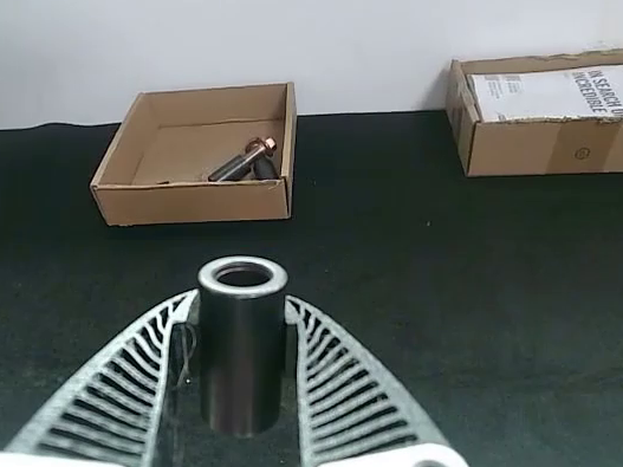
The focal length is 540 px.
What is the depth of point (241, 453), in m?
0.297
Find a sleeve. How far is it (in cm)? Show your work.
Location: (241, 356)
Edge pixels: (242, 255), (242, 436)
Span in the image = 436 − 255 = 181 px
Real span ≈ 4.3 cm
Distance from the camera = focal length × real span ÷ span in the image = 540 × 4.3 ÷ 181 = 12.8 cm
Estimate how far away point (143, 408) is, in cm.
9.2
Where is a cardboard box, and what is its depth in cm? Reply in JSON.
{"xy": [190, 195], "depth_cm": 42.8}
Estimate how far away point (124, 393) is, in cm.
9.6
